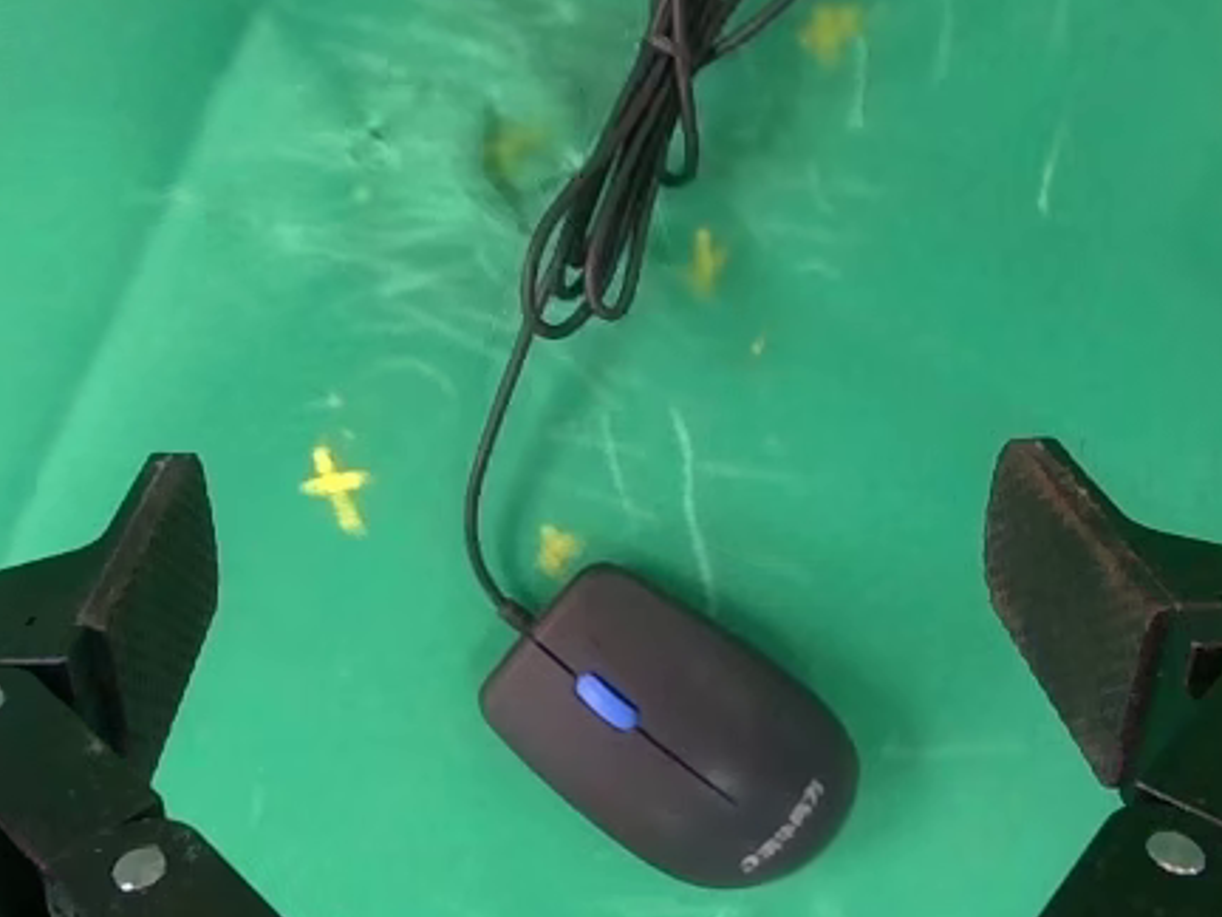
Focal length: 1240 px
### How much is the width of the small black oval mouse in centimetres?
6.0 centimeters

### How far back from the lens is the small black oval mouse in centimetres?
30.5 centimeters

